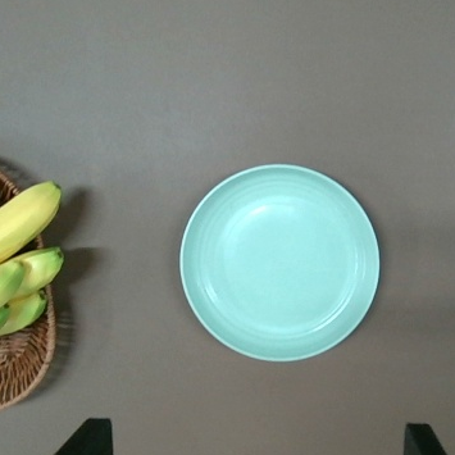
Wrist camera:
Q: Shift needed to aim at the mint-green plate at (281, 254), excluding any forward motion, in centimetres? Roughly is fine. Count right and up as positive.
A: 0, 4
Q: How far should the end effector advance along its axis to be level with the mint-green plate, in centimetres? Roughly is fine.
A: 36
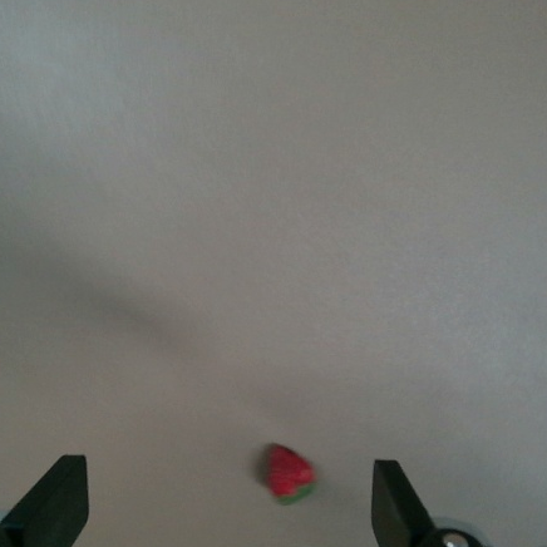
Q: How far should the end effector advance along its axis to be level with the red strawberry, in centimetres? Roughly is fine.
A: 15
